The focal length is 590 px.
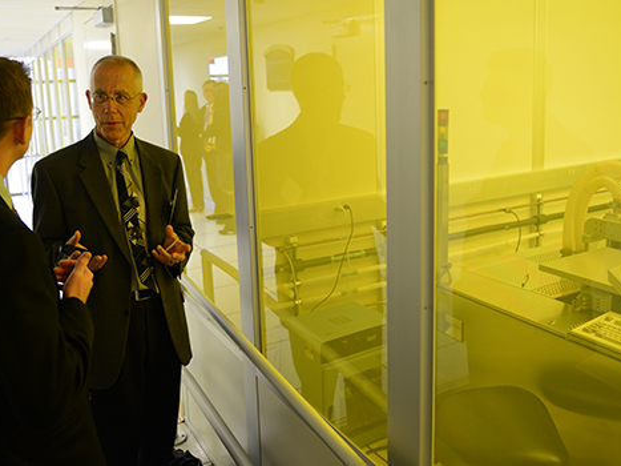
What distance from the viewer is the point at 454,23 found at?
3.95 ft

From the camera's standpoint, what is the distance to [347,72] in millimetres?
1543

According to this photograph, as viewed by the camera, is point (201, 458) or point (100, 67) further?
point (201, 458)

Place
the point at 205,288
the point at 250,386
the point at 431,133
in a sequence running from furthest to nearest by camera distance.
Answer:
the point at 205,288, the point at 250,386, the point at 431,133

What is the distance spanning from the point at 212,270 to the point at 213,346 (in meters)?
0.37

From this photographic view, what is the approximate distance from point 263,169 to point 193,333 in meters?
1.40

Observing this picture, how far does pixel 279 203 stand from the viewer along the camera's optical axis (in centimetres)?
205

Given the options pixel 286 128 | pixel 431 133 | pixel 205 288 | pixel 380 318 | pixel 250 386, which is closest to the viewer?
pixel 431 133

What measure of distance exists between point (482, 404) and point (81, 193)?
4.86ft

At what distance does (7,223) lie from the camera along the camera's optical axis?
1.18 metres

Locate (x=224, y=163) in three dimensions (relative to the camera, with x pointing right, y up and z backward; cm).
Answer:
(-37, 30, -252)

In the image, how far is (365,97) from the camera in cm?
148

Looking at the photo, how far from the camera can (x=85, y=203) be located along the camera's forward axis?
80.5 inches

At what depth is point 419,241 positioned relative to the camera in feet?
4.19

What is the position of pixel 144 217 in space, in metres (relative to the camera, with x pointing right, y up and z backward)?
(-0.62, 0.06, -2.16)

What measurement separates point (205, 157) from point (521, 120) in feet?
5.58

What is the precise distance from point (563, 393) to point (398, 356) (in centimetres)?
36

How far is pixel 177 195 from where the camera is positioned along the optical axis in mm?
2241

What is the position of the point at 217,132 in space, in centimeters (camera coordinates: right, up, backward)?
(-41, 44, -258)

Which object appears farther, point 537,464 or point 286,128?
point 286,128

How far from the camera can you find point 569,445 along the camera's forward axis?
126cm

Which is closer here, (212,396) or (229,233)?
(229,233)

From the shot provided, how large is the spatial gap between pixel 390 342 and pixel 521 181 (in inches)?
19.0
